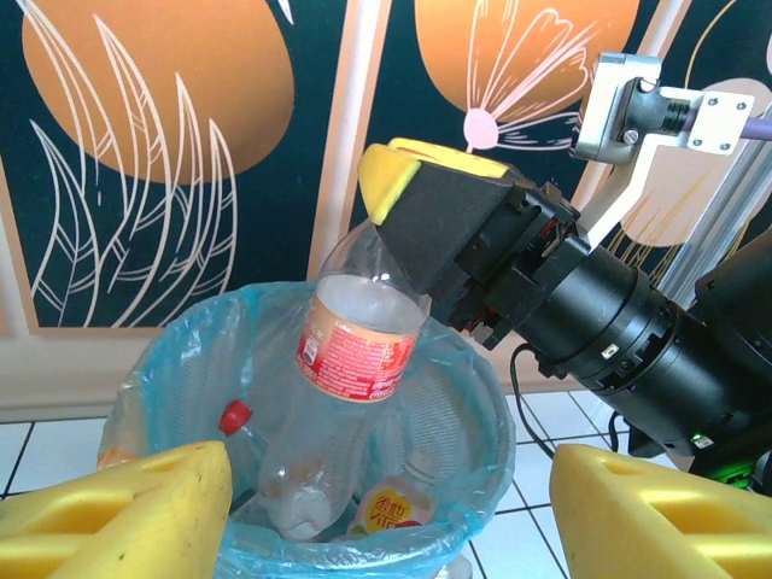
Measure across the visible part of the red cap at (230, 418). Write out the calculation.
Real size ≈ 3.2 cm
Edge pixels: (221, 429), (245, 404)
Size in the image = √((245 - 221)² + (429 - 404)²) = 35 px
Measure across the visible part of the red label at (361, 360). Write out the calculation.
Real size ≈ 5.7 cm
Edge pixels: (301, 338), (400, 374)
Size in the image = √((400 - 301)² + (374 - 338)²) = 105 px
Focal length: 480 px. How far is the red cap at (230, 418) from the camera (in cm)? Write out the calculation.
Depth = focal length × real size / size in the image = 480 × 3.2 / 35 = 43.9 cm
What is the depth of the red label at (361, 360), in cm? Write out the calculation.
Depth = focal length × real size / size in the image = 480 × 5.7 / 105 = 26.1 cm
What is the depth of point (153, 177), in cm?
49.7
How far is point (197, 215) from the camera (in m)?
0.532
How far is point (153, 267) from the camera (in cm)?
55.2
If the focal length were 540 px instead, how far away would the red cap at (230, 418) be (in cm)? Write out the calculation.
Depth = focal length × real size / size in the image = 540 × 3.2 / 35 = 49.4 cm
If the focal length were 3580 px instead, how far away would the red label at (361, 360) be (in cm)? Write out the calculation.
Depth = focal length × real size / size in the image = 3580 × 5.7 / 105 = 194.3 cm
